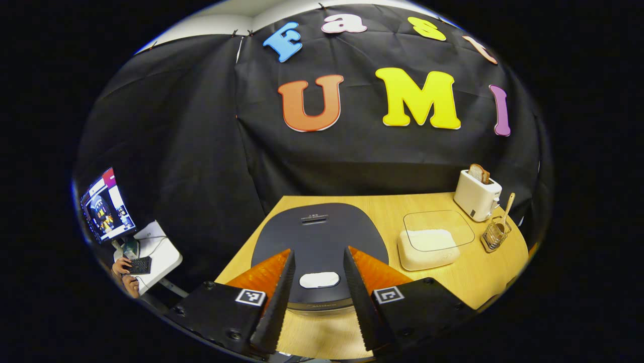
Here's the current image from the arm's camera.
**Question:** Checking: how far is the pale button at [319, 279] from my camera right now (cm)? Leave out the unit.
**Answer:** 16

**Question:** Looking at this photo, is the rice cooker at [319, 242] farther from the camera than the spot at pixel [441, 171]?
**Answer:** Nope

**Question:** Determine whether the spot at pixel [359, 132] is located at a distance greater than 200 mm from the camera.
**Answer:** Yep

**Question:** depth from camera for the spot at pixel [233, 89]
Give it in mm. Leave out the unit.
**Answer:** 665

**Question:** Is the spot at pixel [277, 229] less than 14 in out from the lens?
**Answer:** Yep

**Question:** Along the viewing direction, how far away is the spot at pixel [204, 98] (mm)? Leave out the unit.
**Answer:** 547

